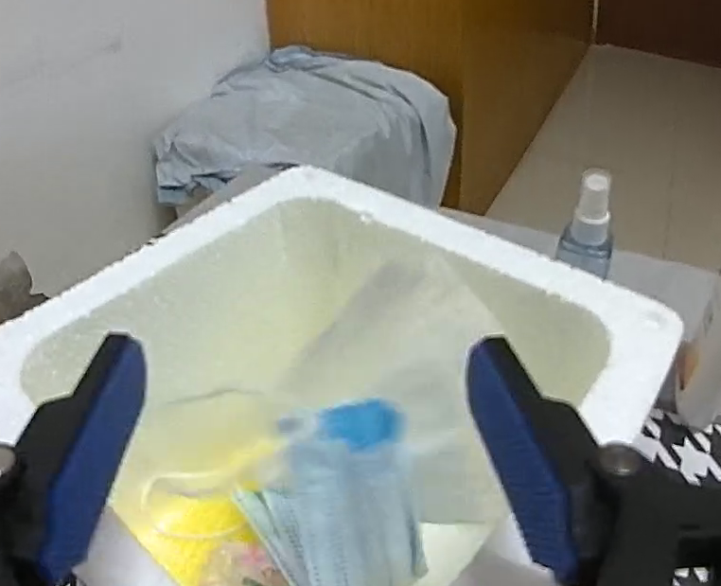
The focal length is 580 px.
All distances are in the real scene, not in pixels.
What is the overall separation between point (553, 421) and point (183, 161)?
4.146 ft

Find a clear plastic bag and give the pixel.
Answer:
[399, 327]

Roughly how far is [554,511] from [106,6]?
1.27 meters

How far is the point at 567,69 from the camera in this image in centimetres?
265.5

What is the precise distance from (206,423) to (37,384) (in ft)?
0.33

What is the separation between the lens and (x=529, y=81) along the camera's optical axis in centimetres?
195.2

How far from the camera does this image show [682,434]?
1.041ft

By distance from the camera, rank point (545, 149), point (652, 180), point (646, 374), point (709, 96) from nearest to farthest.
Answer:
point (646, 374), point (652, 180), point (545, 149), point (709, 96)

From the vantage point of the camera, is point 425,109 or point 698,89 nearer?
point 425,109

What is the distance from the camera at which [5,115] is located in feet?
3.06

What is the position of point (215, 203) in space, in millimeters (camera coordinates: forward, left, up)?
(542, 140, 85)

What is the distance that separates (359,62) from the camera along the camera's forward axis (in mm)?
1394

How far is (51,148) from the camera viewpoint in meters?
1.05

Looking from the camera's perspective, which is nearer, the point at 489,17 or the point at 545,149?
the point at 489,17

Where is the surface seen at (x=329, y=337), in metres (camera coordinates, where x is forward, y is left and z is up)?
(0.278, 0.014, -0.021)

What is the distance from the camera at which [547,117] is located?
2.43m

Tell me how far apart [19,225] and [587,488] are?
4.027 ft

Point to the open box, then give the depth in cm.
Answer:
(21, 364), 16.3 cm

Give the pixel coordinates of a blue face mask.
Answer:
(352, 535)

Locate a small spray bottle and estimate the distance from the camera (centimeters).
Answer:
(586, 227), 32.2 centimeters

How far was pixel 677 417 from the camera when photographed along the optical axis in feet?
1.07
